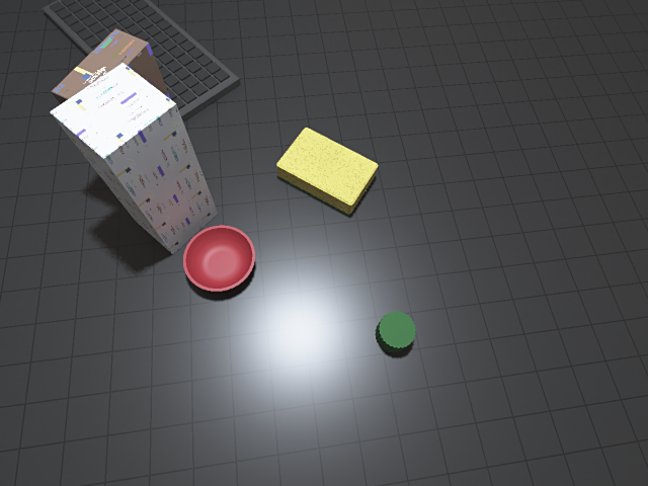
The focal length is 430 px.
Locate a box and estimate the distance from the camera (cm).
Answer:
[141, 154], 35.3 cm

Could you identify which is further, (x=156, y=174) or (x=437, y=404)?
(x=437, y=404)

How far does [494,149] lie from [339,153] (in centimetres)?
22.3

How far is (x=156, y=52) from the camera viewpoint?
60.5cm

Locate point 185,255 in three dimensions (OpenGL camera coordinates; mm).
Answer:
(-154, -14, -475)

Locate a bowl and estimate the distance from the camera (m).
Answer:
(219, 258), 0.497 m

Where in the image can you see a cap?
(395, 331)

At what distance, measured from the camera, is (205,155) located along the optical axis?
1.833 feet

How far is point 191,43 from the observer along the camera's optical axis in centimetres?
61.5

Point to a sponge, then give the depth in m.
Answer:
[326,171], 0.519 m

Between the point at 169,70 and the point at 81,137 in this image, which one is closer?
the point at 81,137

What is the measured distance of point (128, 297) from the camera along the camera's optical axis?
0.477m

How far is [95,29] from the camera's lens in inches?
24.28

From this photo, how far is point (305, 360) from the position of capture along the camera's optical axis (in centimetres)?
45.8

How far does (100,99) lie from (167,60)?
0.294 metres

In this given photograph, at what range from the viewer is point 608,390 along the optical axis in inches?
18.16

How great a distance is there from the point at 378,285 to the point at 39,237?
402 mm

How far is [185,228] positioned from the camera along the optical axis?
48.5cm

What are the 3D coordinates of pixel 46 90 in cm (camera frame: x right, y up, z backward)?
(-38.5, 21.1, -58.9)

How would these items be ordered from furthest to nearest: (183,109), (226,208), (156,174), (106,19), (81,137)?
1. (106,19)
2. (183,109)
3. (226,208)
4. (156,174)
5. (81,137)

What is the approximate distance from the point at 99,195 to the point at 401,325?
0.396 metres
